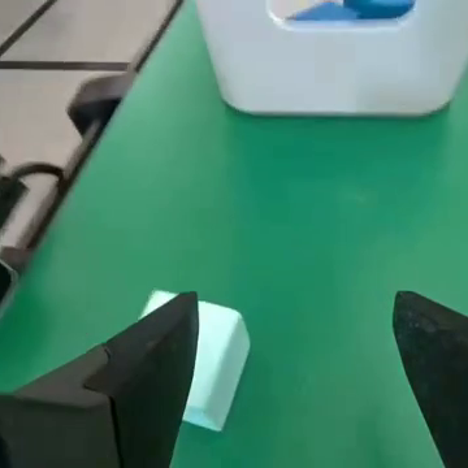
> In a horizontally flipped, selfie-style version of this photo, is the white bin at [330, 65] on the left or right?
left
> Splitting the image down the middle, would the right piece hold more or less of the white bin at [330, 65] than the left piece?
more
